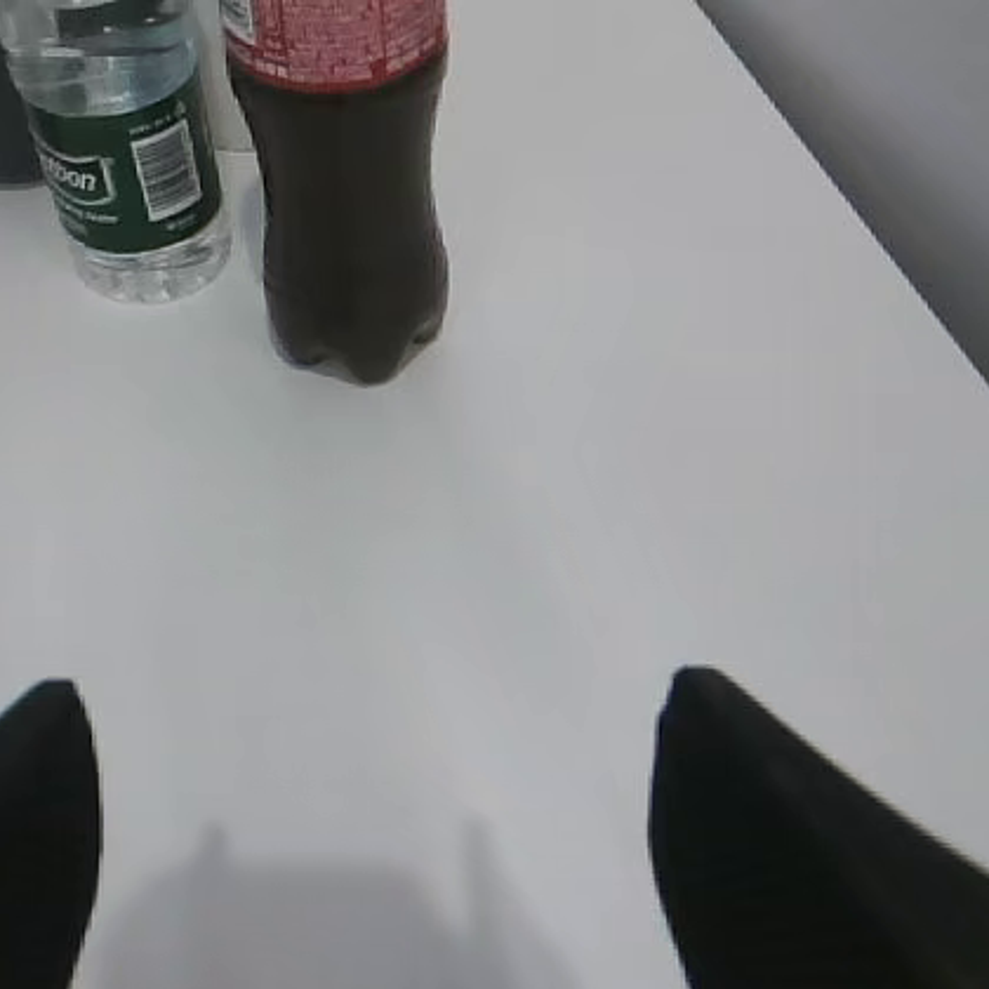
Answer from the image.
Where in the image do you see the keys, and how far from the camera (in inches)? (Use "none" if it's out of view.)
none

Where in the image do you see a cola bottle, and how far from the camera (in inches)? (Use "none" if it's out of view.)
<340, 189>, 12 inches

